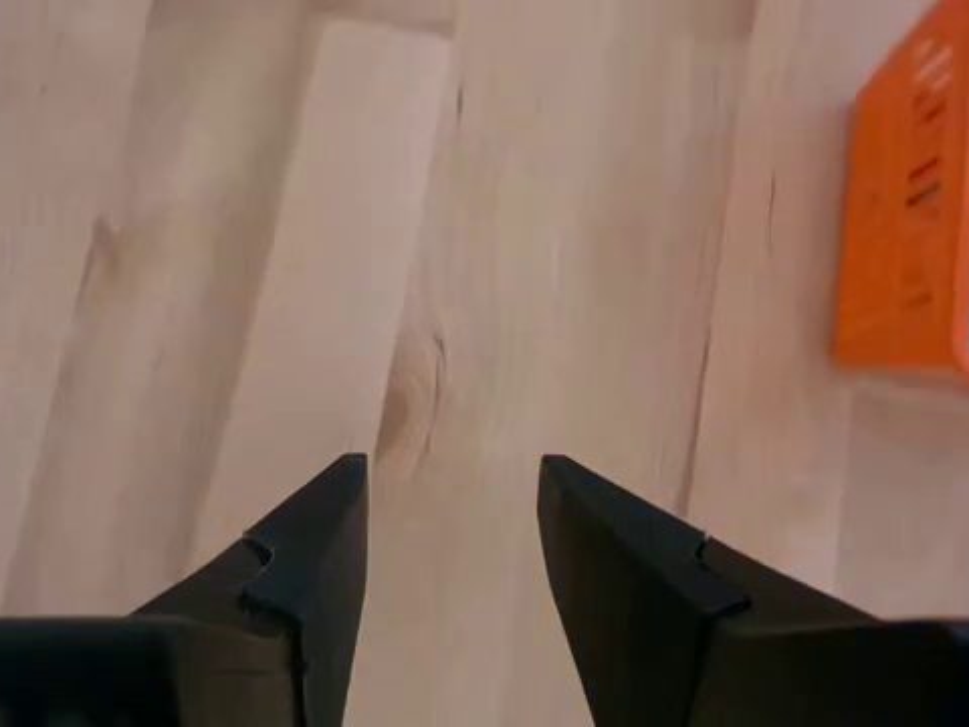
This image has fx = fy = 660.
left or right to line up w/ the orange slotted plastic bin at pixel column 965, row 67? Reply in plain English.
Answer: With respect to the fingers, the orange slotted plastic bin at pixel column 965, row 67 is located on the right.
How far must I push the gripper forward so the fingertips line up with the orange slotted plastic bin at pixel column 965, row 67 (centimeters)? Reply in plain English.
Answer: The fingertips would draw level with the orange slotted plastic bin at pixel column 965, row 67 after a forward move of 7.1 centimeters.
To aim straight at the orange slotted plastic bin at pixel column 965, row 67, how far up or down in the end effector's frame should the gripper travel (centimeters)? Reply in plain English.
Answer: In the gripper's frame, the orange slotted plastic bin at pixel column 965, row 67 sits relative to its pointing line, up or down, at 6.8 centimeters up.
